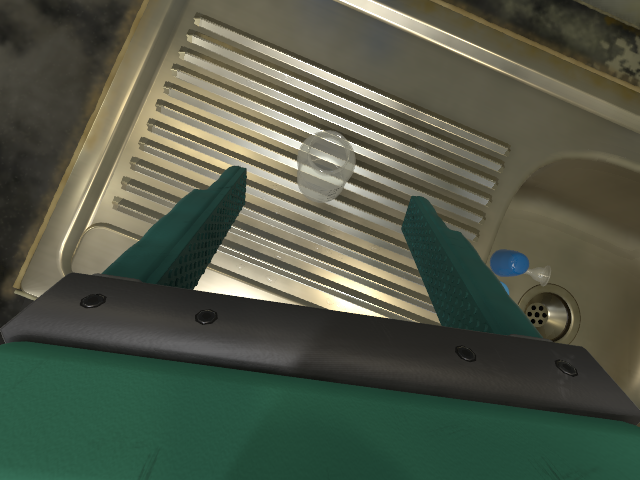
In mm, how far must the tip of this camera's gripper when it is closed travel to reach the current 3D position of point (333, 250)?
189

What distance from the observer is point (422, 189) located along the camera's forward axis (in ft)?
1.308

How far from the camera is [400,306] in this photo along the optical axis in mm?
394

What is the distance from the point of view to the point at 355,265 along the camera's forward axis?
393mm

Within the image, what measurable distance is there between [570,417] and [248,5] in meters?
0.480

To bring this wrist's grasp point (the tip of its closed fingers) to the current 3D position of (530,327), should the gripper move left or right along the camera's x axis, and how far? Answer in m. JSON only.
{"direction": "right", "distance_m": 0.062}

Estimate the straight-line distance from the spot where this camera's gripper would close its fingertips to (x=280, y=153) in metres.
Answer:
0.203

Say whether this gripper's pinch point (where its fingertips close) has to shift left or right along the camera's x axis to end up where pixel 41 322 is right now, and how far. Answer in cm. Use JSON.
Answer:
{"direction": "left", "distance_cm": 5.8}

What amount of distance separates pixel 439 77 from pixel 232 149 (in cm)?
27.0

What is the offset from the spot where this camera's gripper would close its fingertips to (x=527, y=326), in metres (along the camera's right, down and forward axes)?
(0.062, 0.053, -0.102)

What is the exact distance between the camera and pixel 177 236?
0.117 meters

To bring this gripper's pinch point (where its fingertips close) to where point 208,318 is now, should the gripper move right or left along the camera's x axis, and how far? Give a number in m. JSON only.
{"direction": "left", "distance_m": 0.028}

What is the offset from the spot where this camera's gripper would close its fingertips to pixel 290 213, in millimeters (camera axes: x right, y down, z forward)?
(-39, -6, 184)

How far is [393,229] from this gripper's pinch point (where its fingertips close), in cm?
20.8

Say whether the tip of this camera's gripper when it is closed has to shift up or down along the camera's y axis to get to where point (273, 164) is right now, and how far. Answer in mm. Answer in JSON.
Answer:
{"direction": "up", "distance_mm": 64}

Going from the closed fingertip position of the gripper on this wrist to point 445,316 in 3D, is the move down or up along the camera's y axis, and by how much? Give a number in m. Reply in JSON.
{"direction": "down", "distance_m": 0.056}

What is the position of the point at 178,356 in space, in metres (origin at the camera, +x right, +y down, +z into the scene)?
(-0.027, 0.022, 0.063)

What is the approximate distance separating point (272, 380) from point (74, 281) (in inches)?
2.04

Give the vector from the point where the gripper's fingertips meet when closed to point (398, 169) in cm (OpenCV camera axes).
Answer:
(9.1, -6.0, 19.4)

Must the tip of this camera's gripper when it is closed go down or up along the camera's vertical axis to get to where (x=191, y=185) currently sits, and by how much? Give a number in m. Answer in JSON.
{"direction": "up", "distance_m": 0.037}
